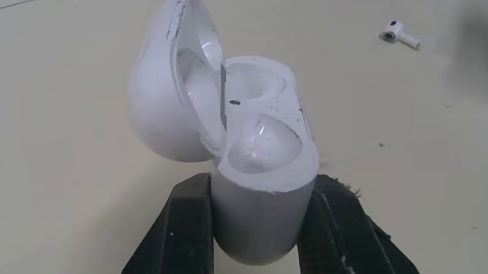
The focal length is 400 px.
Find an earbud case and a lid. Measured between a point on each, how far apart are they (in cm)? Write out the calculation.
Earbud case: at (229, 112), depth ≈ 8.4 cm
Lid: at (176, 90), depth ≈ 7.2 cm
Difference in the image plane ≈ 1.0 cm
Depth difference = 8.4 − 7.2 = 1.2 cm
Distance = √(difference in the image plane² + depth difference²) = √(1.0² + 1.2²) = 1.6 cm
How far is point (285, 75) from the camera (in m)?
0.099
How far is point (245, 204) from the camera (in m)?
0.074
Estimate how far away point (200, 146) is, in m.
0.076
